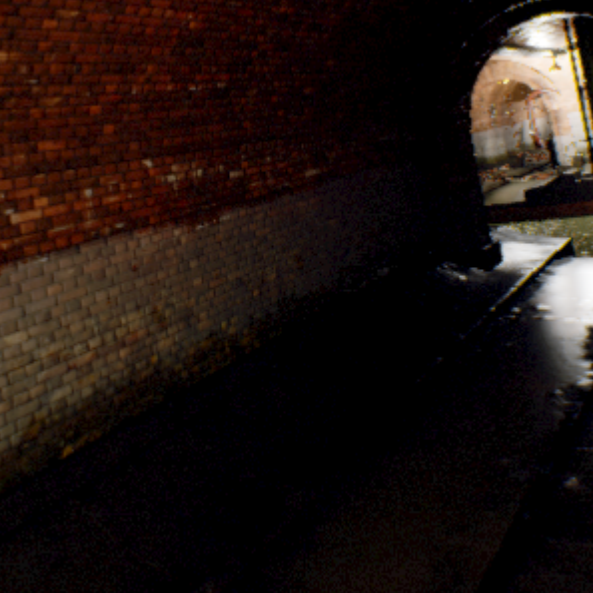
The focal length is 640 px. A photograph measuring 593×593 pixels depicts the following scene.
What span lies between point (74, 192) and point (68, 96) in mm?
840

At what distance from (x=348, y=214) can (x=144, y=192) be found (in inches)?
157

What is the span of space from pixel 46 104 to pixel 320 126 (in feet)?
14.9

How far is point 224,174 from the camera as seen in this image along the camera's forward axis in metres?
7.03

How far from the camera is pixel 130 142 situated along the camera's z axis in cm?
579

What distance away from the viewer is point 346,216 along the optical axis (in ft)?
30.5

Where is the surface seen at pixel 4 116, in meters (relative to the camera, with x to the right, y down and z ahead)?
(-2.28, -1.40, 4.59)

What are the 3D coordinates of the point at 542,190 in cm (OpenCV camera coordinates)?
(838, -390, 2295)

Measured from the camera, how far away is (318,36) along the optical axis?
762 cm

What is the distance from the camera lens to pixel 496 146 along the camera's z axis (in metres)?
31.5

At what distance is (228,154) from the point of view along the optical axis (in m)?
7.05

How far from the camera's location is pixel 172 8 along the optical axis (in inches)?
210

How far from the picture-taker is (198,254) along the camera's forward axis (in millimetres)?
6723

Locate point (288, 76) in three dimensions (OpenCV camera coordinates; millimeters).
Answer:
(-106, -2758, 7615)

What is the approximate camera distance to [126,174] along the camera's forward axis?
581cm
